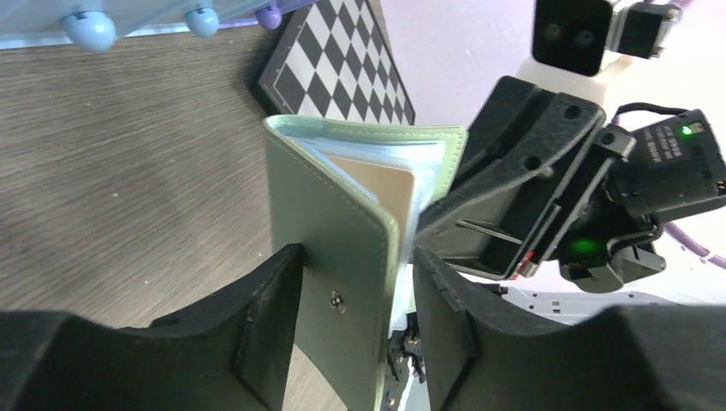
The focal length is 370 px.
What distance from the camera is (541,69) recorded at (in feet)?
0.70

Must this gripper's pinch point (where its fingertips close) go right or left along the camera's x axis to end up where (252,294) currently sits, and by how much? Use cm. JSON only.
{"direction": "left", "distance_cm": 2.4}

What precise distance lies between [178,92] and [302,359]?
0.807 ft

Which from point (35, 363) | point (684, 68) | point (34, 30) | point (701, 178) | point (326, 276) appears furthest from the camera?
point (684, 68)

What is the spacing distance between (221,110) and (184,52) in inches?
1.81

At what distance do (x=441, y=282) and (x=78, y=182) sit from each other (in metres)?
0.19

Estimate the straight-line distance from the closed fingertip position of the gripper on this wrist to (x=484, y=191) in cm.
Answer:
6.7

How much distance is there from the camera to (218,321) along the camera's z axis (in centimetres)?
7.1

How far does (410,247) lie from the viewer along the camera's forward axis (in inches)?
5.83

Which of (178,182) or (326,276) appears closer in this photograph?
(326,276)

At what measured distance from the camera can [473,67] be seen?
0.67 m

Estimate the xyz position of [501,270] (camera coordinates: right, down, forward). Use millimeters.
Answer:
(75, 35, 200)

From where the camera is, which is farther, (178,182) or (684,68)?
(684,68)

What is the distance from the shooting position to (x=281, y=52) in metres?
0.33

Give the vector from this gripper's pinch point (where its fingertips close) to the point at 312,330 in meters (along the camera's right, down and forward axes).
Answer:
(-0.018, 0.035, 0.009)

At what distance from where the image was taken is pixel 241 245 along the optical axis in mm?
287

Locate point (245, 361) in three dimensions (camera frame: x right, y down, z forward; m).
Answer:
(-0.024, 0.031, 0.074)

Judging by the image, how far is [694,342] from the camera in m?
0.03

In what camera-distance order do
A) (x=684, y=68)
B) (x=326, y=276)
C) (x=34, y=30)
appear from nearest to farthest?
1. (x=326, y=276)
2. (x=34, y=30)
3. (x=684, y=68)

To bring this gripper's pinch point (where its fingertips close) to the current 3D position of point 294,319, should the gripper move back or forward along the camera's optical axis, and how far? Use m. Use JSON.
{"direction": "back", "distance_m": 0.023}

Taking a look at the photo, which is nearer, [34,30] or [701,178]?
[34,30]

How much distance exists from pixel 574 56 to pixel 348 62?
0.30 metres

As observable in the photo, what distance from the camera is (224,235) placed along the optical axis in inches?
10.70

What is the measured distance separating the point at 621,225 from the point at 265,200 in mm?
276

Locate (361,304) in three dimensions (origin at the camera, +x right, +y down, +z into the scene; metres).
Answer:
(-0.001, 0.033, 0.126)

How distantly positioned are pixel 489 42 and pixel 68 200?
65.2 centimetres

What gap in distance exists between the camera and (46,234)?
174 mm
